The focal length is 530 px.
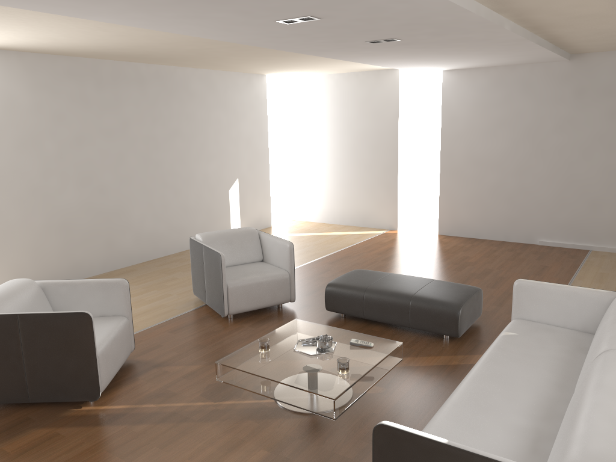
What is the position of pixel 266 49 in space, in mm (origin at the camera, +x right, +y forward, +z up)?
(-451, 5841, 1992)

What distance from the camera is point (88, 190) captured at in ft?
21.0

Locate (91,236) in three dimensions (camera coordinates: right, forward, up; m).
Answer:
(-2.63, 6.50, -0.06)

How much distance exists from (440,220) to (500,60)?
2.61 metres

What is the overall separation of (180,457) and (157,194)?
4.86 meters

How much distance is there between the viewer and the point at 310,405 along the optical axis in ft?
10.2

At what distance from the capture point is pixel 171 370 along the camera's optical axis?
398cm

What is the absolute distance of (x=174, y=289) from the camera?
5953 mm

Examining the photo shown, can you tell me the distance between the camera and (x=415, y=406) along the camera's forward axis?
3.40m

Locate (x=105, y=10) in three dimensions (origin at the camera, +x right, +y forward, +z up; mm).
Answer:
(-1269, 3345, 1383)

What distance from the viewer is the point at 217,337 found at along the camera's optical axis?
15.1 feet

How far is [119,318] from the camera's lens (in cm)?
401

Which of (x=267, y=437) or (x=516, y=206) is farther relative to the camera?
(x=516, y=206)

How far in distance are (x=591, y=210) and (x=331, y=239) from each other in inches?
144

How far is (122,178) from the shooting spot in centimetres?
679

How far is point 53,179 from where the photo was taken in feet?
19.8

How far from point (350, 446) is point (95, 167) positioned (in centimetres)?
487

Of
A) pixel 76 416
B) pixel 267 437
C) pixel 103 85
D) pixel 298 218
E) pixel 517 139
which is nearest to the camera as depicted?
pixel 267 437

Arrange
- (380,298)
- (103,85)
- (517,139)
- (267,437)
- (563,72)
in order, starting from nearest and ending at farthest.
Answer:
(267,437) < (380,298) < (103,85) < (563,72) < (517,139)

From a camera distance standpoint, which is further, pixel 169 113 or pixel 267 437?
pixel 169 113

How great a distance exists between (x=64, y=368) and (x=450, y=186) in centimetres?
630

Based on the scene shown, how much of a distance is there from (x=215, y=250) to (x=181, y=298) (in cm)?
104
